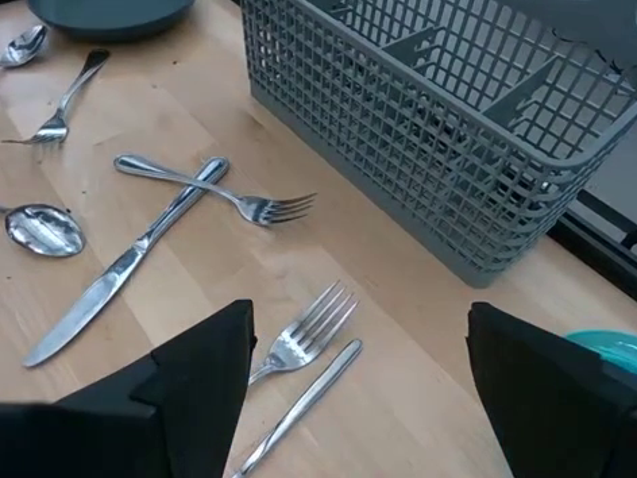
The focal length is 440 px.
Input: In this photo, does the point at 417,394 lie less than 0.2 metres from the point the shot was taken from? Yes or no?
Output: No
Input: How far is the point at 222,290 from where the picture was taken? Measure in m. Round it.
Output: 0.31 metres
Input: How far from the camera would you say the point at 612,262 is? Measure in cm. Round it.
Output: 33 centimetres
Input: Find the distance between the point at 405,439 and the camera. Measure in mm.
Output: 256 millimetres
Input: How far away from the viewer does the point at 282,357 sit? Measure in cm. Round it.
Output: 28 centimetres
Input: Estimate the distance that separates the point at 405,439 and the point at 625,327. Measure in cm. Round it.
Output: 18 centimetres
